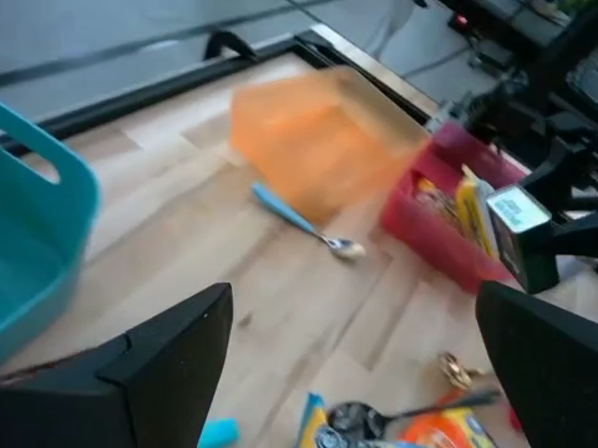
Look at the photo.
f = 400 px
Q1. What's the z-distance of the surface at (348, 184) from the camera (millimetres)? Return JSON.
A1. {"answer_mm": 565}

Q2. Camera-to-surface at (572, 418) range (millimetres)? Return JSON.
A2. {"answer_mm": 69}

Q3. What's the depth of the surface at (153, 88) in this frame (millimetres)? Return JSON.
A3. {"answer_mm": 530}

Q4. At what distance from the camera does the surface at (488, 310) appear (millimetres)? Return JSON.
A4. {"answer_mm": 98}

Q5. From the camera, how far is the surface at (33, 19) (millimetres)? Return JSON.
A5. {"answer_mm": 1814}

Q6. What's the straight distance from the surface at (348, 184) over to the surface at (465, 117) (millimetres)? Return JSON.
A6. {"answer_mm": 359}

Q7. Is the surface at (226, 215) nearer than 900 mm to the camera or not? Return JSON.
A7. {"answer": true}

